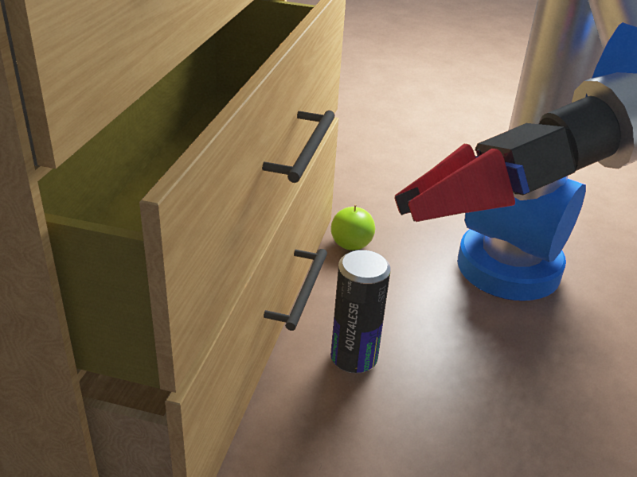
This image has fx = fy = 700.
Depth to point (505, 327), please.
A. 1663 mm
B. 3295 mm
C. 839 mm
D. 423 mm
C. 839 mm
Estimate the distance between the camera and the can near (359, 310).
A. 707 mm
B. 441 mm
A. 707 mm
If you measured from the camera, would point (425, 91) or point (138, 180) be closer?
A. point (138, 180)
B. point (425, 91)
A. point (138, 180)
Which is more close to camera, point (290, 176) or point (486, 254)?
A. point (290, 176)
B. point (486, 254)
A. point (290, 176)
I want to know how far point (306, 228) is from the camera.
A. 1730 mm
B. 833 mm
B. 833 mm
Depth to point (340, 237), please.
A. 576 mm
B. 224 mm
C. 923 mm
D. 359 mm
C. 923 mm
